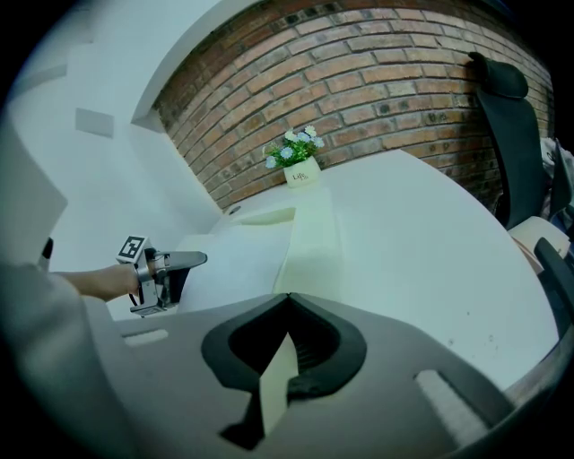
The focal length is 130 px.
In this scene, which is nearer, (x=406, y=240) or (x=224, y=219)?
(x=406, y=240)

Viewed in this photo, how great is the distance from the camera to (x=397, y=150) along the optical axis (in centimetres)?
36.5

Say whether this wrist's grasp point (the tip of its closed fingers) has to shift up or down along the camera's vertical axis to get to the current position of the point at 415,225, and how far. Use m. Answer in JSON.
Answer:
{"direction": "up", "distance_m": 0.056}

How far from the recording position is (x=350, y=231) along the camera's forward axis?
0.21 m

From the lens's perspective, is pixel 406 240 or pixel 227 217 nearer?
pixel 406 240

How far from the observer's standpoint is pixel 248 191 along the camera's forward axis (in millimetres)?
619

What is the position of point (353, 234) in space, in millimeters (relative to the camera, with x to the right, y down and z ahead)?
(101, 11, 208)

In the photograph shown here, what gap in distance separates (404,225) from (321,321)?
195mm

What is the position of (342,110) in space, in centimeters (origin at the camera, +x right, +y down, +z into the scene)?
(16.5, -37.9, 34.5)

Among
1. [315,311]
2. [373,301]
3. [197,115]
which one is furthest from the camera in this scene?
[197,115]

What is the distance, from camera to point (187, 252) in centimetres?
23.1

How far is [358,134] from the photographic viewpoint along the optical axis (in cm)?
38.3

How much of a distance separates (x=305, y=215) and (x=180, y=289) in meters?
0.28

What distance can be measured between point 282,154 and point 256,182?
25.0 cm

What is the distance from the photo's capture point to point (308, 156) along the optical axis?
0.40 meters

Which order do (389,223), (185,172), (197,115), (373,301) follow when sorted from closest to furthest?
(373,301), (389,223), (197,115), (185,172)

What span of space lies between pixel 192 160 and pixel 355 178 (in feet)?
2.40

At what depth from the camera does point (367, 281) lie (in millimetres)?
145

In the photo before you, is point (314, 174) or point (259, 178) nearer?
point (314, 174)

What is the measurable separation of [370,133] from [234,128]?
500 millimetres

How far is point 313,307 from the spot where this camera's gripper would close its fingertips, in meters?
0.03

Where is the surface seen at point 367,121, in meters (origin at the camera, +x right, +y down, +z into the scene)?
(0.251, -0.351, 0.347)

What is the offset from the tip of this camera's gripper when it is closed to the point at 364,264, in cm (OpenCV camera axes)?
(10.3, -0.5, 5.6)

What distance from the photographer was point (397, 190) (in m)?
0.23

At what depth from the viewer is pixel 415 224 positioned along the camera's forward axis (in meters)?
0.16

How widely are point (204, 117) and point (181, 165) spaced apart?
0.27 m

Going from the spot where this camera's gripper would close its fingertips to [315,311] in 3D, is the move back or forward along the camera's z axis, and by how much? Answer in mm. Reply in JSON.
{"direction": "back", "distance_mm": 32}
